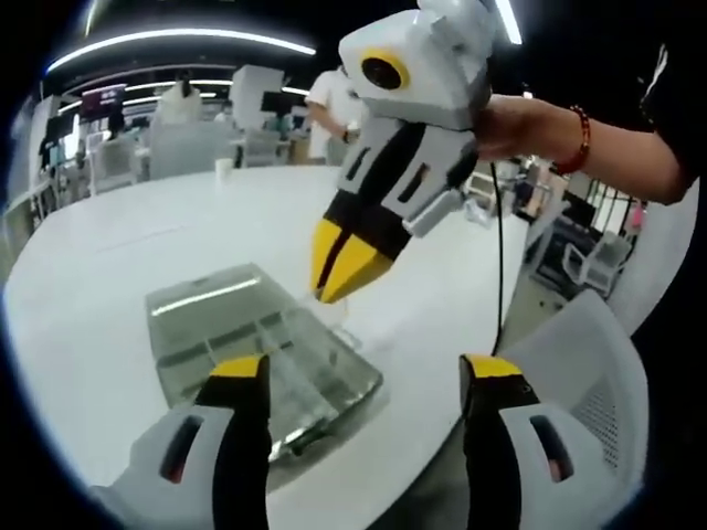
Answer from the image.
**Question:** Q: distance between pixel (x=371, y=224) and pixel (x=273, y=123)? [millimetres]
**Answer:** ~4204 mm

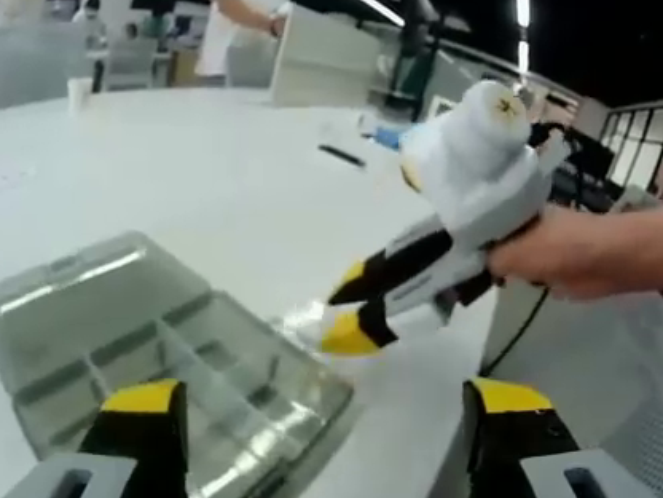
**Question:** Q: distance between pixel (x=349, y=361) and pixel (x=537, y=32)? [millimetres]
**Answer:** ~5426 mm

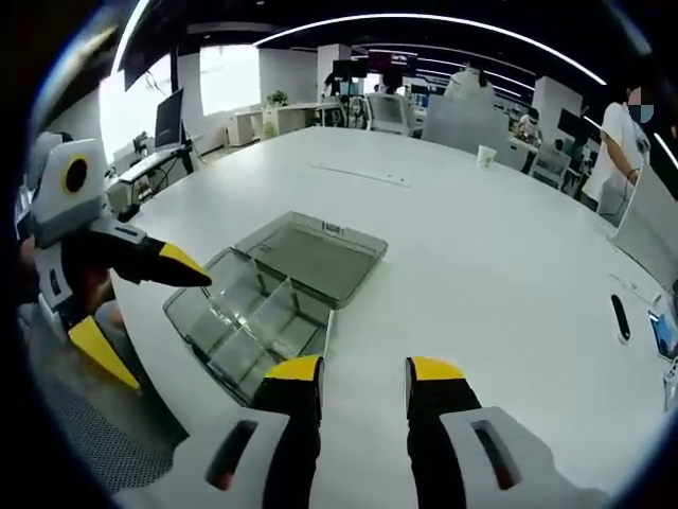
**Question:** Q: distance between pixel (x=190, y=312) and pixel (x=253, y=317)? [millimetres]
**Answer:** ~117 mm

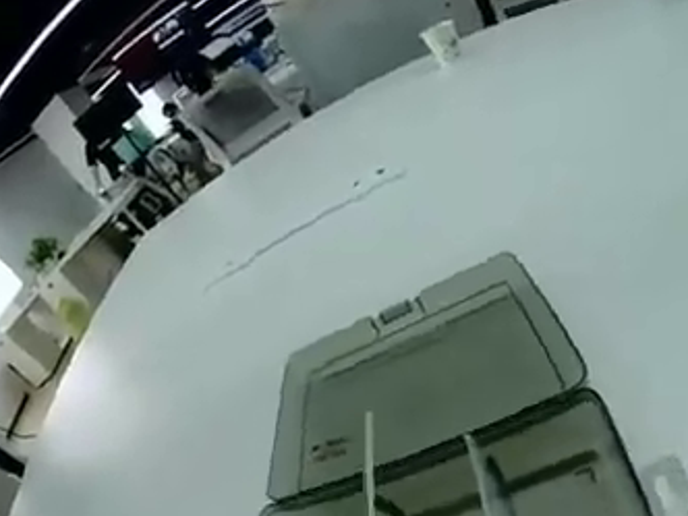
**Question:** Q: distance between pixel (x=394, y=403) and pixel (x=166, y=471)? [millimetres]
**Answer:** ~233 mm

